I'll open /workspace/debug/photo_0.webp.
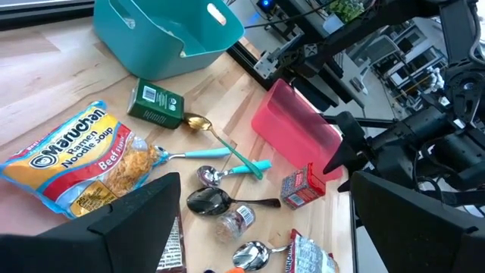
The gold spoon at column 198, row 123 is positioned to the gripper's left.
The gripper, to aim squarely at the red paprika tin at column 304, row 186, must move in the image down.
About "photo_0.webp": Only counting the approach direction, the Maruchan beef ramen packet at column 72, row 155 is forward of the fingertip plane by 14.2 cm.
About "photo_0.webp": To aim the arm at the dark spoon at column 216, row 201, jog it 5.5 cm left and 16.5 cm down.
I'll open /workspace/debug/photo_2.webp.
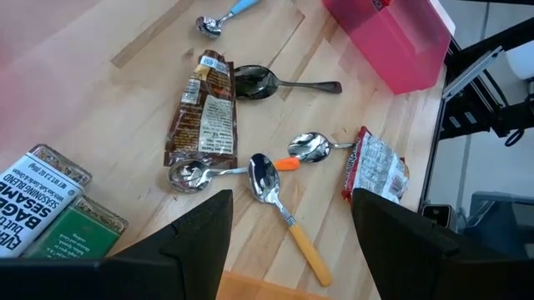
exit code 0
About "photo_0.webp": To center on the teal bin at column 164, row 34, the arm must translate left.
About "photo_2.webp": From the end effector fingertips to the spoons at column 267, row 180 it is 19.5 cm.
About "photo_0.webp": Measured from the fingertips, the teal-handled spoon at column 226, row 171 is 33.4 cm away.
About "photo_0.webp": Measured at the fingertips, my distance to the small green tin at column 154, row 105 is 31.8 cm.
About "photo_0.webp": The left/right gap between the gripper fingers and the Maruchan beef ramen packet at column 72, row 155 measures 19.5 cm left.
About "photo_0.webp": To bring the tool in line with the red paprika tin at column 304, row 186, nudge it right.
